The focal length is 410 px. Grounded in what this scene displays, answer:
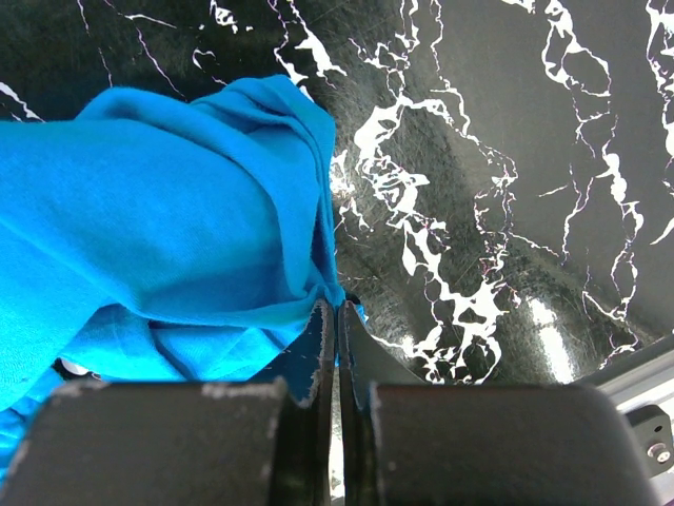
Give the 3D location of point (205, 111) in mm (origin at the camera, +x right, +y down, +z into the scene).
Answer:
(-51, -55, 155)

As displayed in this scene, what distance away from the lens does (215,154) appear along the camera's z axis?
139 mm

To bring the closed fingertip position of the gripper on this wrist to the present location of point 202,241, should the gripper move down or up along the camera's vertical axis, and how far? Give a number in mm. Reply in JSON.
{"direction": "up", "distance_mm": 25}

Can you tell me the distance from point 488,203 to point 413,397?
18.9cm

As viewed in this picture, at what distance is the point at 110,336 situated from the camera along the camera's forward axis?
17.2 centimetres

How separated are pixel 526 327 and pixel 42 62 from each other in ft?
0.87

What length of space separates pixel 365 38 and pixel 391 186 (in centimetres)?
6.3

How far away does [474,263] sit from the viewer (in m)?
0.22

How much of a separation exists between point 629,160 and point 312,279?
6.88 inches

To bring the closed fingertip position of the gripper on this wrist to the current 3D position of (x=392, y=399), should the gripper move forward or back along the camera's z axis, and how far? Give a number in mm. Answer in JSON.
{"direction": "back", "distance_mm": 111}

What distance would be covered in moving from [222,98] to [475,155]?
116 millimetres

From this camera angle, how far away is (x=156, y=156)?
0.13 meters

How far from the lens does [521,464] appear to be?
0.098 feet

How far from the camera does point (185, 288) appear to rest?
14.9 centimetres

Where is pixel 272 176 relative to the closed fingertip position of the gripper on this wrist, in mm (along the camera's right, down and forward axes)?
(-22, -47, -9)

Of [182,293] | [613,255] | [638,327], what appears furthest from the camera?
[638,327]

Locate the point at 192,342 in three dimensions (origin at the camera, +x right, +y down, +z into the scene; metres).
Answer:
(-0.065, 0.037, 0.179)

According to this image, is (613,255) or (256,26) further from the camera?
(613,255)

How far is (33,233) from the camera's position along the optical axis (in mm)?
133

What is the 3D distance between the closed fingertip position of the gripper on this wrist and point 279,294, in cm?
2.5

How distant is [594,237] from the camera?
22.4 centimetres

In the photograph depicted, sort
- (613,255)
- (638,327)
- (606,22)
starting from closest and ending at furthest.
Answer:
1. (606,22)
2. (613,255)
3. (638,327)

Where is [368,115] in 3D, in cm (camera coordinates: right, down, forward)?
(1.2, -6.2, 17.9)

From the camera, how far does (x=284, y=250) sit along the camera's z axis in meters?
0.15

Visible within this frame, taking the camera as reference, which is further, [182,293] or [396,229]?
[396,229]

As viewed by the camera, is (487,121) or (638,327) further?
(638,327)

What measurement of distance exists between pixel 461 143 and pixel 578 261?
0.336ft
